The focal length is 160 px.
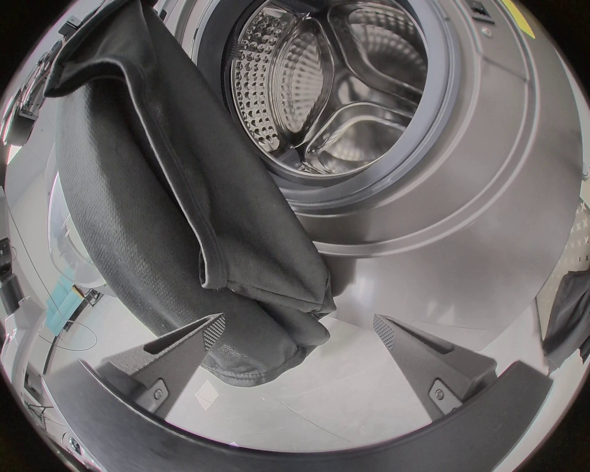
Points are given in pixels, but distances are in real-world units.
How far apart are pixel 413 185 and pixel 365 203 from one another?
0.157 ft

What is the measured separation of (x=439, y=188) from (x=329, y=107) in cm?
37.5

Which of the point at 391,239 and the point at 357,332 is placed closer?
the point at 391,239

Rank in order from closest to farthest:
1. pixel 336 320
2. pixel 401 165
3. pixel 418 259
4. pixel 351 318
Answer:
pixel 401 165
pixel 418 259
pixel 351 318
pixel 336 320

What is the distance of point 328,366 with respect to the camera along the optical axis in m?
0.28

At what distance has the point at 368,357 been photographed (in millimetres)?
263

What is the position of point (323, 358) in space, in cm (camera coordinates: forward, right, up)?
(29.5, 6.2, -26.9)

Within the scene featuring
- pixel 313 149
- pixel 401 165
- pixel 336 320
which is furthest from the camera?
pixel 313 149

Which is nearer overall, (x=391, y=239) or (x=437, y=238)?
(x=437, y=238)

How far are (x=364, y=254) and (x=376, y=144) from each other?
12.56 inches

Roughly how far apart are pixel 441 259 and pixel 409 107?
1.118 ft

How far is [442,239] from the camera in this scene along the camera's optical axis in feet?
0.38

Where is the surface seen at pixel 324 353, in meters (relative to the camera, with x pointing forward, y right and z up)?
(0.305, 0.064, -0.263)

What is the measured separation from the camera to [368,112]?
0.30m

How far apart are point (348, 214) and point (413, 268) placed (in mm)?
98

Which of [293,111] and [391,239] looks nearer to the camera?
[391,239]

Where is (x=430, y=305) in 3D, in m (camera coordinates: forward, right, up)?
(0.165, 0.182, -0.094)

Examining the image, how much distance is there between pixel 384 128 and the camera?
30.5 centimetres

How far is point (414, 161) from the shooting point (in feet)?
0.33

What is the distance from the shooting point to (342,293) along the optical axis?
0.27 metres

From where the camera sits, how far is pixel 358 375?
24.0 centimetres

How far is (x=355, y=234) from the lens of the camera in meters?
0.18
